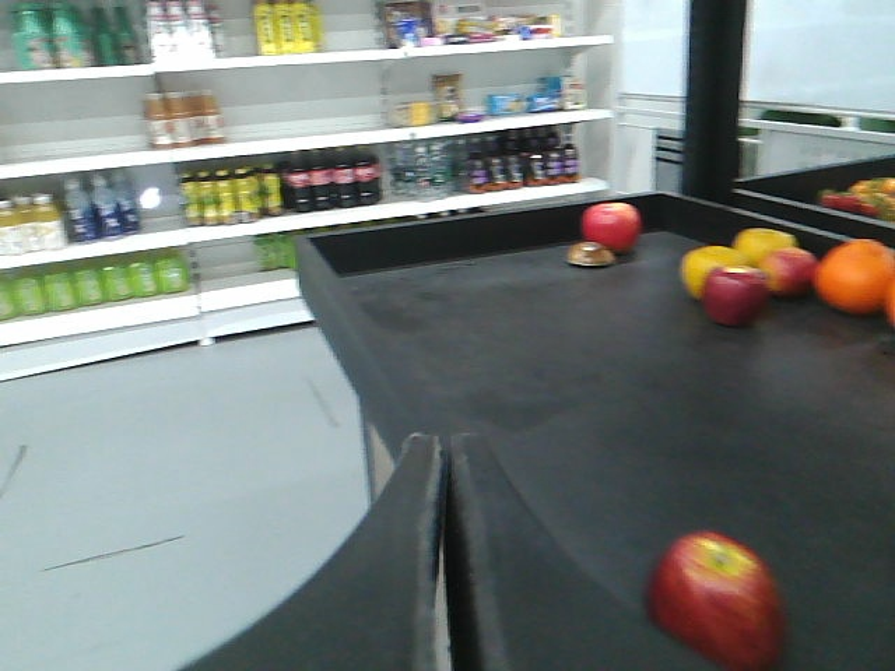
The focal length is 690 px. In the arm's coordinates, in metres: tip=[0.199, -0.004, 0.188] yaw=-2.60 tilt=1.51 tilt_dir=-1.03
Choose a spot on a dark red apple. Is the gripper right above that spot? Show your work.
Dark red apple: at (713, 594)
Spot straight below the gripper: below the image
Gap right in the image ≈ 0.140 m
Gap up in the image ≈ 0.178 m
Image right, in the arm's axes = (cos(yaw), sin(yaw)) = (cos(-2.60), sin(-2.60)) = (-0.857, -0.516)
Image up, in the arm's axes = (-sin(yaw), cos(yaw)) = (0.516, -0.857)
Move = gap right × image right + gap up × image up = 0.140 × (-0.857, -0.516) + 0.178 × (0.516, -0.857) = (-0.028, -0.225) m
Target = tip + move = (0.199, -0.004) + (-0.028, -0.225) = (0.171, -0.229) m
Length of the move = √((-0.028)² + (-0.225)²) = 0.227 m
Lined up (within 0.02 m)? 0.227 ≥ 0.02, so no
